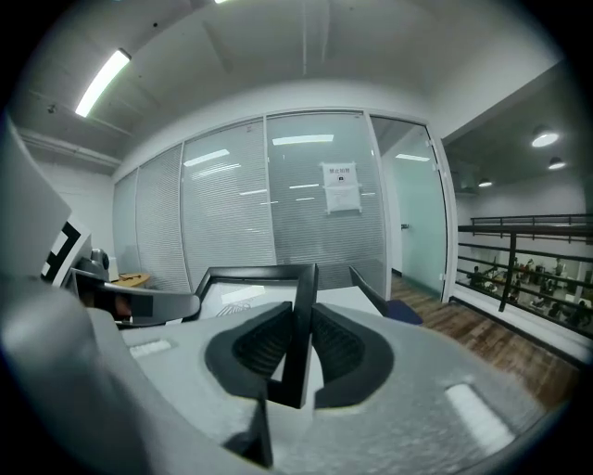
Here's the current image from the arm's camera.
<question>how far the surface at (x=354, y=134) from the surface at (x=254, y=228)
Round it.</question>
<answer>1.4 meters</answer>
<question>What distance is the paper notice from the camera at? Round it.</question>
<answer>1.3 meters</answer>
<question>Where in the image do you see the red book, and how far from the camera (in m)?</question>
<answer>not in this picture</answer>
